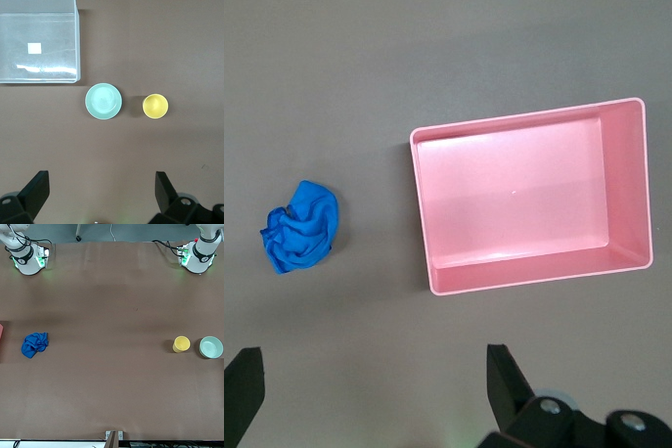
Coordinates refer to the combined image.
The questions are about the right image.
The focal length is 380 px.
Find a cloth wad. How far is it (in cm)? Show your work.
Position in the image: (304, 227)
Endpoints: (270, 261), (336, 197)
Apparent span = sqrt((336 - 270)**2 + (261 - 197)**2) = 92 px
Real span ~ 15.1 cm
Distance = focal length * real span / apparent span = 380 * 15.1 / 92 = 62.4 cm
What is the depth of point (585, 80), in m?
0.592
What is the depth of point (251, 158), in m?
0.625
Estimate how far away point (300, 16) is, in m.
0.589
